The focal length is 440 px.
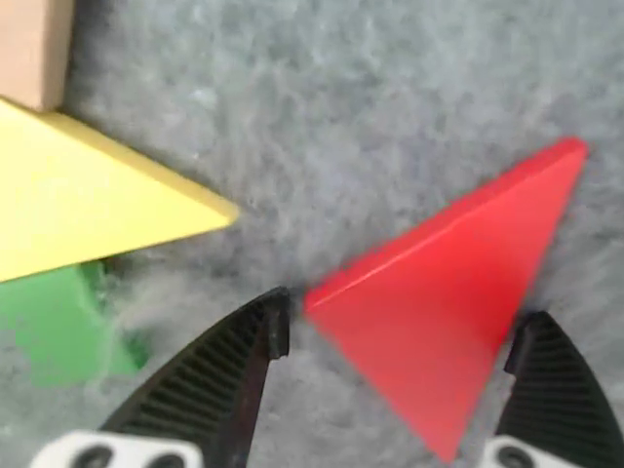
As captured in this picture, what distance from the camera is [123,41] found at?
0.315ft

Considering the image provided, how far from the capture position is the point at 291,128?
0.101m

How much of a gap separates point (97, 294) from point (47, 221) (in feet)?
0.078

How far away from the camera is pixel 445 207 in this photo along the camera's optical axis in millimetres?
107

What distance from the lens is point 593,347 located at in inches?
4.82

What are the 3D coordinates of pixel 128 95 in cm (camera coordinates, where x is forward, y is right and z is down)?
(10.1, -4.4, -3.2)

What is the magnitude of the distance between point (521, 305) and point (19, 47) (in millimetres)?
132

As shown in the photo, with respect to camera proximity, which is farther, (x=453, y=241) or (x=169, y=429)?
(x=453, y=241)

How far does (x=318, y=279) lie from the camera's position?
11.9 centimetres

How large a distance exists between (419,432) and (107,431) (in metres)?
0.094

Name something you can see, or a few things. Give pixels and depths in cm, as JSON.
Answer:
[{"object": "red triangle", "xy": [459, 283], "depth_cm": 10.9}, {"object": "yellow triangle", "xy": [89, 205], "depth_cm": 10.3}]

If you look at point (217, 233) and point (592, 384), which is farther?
point (217, 233)

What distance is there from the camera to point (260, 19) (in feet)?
0.301

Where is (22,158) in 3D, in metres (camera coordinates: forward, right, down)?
(0.099, -0.067, -0.017)

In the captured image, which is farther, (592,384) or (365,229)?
(365,229)

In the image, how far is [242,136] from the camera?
10.3 centimetres

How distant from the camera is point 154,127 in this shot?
0.104m
